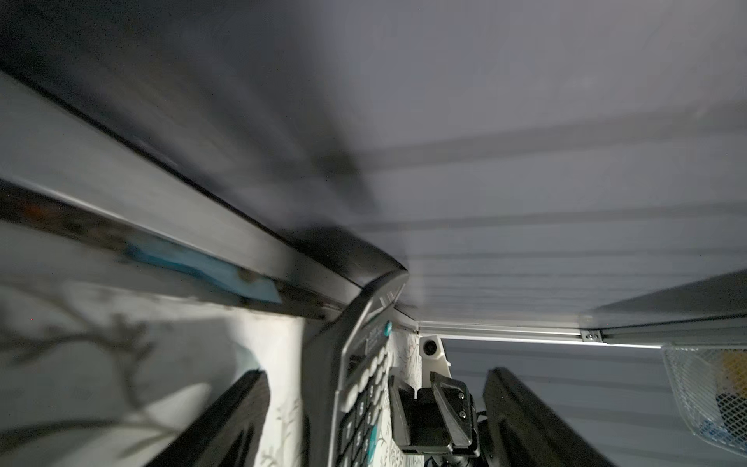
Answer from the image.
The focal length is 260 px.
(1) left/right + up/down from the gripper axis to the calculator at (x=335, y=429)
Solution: 1.8 cm left, 5.2 cm down
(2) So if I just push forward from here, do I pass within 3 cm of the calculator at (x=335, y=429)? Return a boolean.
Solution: False
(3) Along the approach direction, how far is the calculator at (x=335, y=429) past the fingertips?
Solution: Approximately 1.3 cm
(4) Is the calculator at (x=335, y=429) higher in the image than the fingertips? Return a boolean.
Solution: False
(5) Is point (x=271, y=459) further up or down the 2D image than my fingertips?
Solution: Down
